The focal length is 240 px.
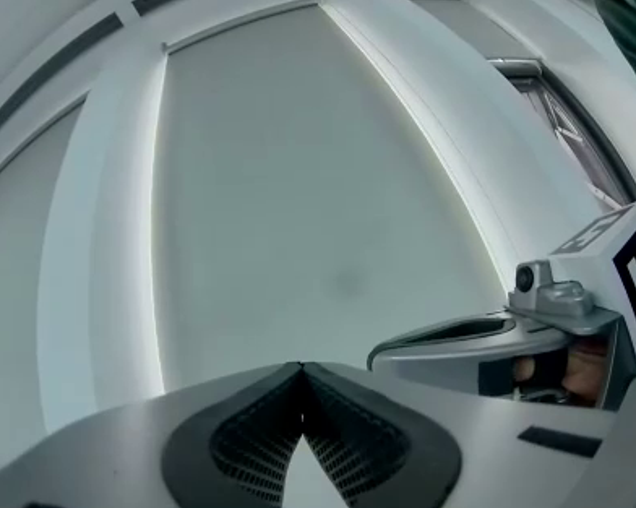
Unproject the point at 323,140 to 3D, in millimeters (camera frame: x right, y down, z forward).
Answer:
(17, -282, 574)

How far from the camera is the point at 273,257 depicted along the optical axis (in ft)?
1.646

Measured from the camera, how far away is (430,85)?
452 mm

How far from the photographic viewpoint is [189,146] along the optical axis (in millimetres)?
614

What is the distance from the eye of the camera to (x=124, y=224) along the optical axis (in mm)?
478

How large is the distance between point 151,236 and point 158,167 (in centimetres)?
21.8

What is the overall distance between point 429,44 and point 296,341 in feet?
2.279

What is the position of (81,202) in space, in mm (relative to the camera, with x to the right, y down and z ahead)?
(-527, -114, 402)

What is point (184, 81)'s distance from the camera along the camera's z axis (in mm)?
717

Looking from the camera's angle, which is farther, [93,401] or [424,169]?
[424,169]

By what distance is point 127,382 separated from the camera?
0.372 m

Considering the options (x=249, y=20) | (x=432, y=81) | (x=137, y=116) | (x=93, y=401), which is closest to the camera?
(x=93, y=401)

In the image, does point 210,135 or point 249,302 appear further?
point 210,135

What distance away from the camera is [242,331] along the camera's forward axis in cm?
47.0

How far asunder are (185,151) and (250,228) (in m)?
0.339

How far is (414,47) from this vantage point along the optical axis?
448 mm

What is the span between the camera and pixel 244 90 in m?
0.666

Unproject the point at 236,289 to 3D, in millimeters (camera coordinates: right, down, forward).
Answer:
(-171, 76, 494)

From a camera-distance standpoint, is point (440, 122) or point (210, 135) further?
point (210, 135)

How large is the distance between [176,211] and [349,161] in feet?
1.469

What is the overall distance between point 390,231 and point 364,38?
64.2 cm

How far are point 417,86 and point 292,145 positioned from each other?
1.106ft

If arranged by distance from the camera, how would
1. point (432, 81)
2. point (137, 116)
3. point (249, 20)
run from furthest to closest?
point (249, 20), point (137, 116), point (432, 81)
